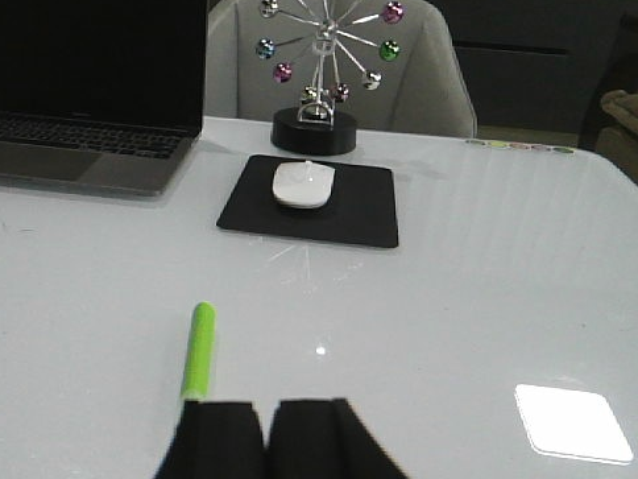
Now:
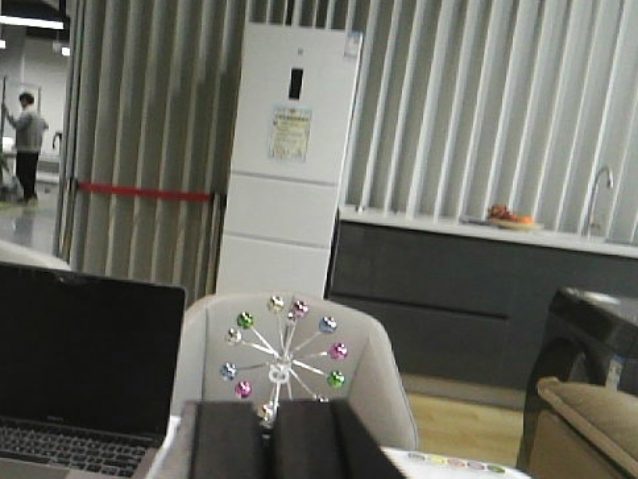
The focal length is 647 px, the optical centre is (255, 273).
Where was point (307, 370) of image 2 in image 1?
[356, 41]
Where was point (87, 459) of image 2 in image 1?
[119, 146]
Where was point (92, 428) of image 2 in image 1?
[122, 122]
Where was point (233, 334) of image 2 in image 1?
[269, 3]
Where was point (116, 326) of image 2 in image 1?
[133, 0]
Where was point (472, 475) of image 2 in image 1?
[536, 156]
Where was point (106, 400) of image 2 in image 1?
[132, 90]
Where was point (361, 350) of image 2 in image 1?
[416, 35]
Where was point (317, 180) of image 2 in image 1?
out of view
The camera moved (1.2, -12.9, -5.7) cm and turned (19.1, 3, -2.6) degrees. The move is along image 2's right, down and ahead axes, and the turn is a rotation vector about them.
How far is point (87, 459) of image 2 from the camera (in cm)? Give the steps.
Same point in image 1: (119, 146)
Lens distortion: small
Corrected for the turn = (119, 146) rotated by (-19.1, -3, 2.6) degrees = (86, 357)
Parallax in y = 357 - 459 = -102 px
Pixels from centre = 357 - 273 = 84 px
Depth = (focal length * move down - pixels from centre * move ahead) / parallax = (647 * (-12.9) - 84 * (-5.7)) / (-102) = (-8346.3 - (-478.8)) / (-102) = -7867.5 / (-102) = 77.1 cm
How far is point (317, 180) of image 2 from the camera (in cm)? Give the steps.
Same point in image 1: out of view, so can't triangulate
Depth by eye ≈ 332.2 cm
